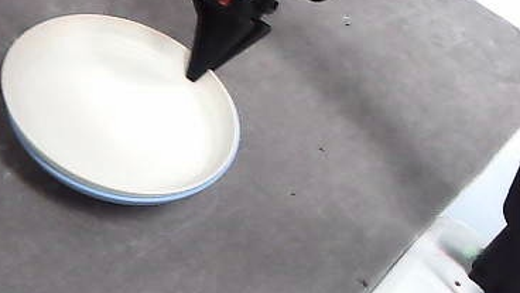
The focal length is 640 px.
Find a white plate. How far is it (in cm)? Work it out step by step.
Location: (105, 108)
Edges: (2, 71), (237, 150)
Size in pixels = √((237 - 2)² + (150 - 71)²) = 248 px
Real size ≈ 21.2 cm
Depth = focal length × real size / size in pixels = 640 × 21.2 / 248 = 54.7 cm
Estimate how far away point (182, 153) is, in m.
0.572
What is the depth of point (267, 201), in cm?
59.5
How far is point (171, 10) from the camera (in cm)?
76.4
